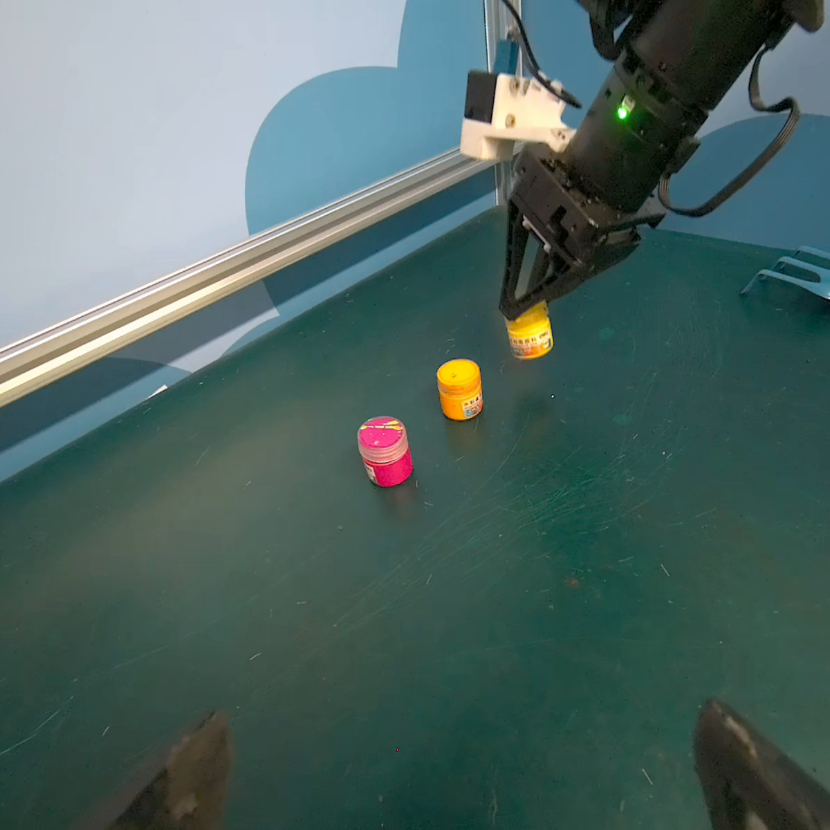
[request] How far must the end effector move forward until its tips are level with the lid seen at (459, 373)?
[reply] I'd say 27 cm.
